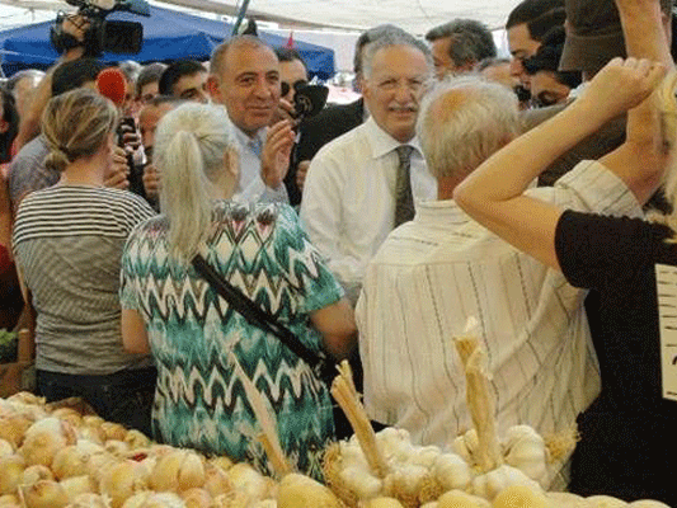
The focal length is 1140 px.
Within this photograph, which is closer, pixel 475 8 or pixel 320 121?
pixel 320 121

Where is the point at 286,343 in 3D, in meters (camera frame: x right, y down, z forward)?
(-0.11, 0.20, 2.50)

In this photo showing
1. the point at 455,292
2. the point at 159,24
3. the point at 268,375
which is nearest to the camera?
the point at 455,292

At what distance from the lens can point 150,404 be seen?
10.3ft

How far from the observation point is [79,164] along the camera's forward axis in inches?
121

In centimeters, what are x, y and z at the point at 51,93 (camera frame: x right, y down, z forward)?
(-107, -60, 427)

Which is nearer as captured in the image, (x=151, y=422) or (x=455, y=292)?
(x=455, y=292)

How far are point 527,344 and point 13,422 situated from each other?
111 centimetres

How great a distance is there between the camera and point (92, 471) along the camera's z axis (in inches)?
86.4

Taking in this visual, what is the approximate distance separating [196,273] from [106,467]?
523 mm

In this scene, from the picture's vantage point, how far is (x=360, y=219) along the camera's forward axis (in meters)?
3.10

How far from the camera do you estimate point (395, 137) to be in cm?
321

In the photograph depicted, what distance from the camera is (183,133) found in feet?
8.23

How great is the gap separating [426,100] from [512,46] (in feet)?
5.00

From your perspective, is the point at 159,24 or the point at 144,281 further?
the point at 159,24

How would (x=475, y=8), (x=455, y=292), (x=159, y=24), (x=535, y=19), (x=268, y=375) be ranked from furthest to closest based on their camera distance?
(x=159, y=24)
(x=475, y=8)
(x=535, y=19)
(x=268, y=375)
(x=455, y=292)

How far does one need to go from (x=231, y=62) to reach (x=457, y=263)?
5.95ft

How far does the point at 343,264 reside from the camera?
9.91ft

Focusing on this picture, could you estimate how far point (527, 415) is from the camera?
209 centimetres

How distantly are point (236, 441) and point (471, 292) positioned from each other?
0.74 metres

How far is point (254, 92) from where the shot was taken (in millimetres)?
3685

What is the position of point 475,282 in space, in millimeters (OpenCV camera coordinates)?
(250, 52, 2083)

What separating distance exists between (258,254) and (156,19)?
9.70 m
